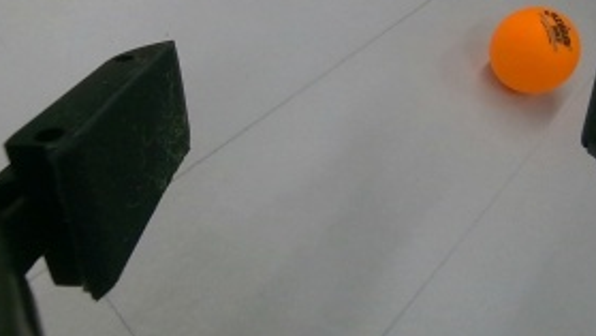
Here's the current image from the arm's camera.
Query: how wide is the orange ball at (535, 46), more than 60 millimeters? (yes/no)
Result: no
